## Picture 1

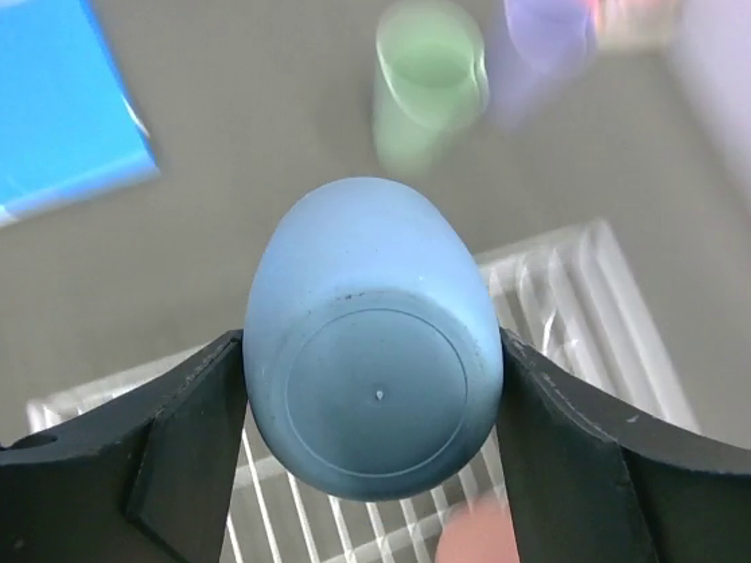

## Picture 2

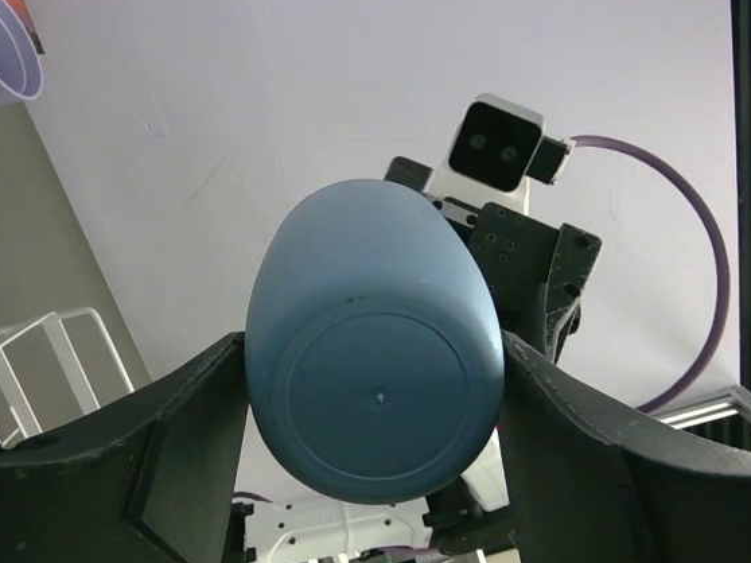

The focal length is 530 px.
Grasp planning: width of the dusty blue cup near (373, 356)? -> 55 mm
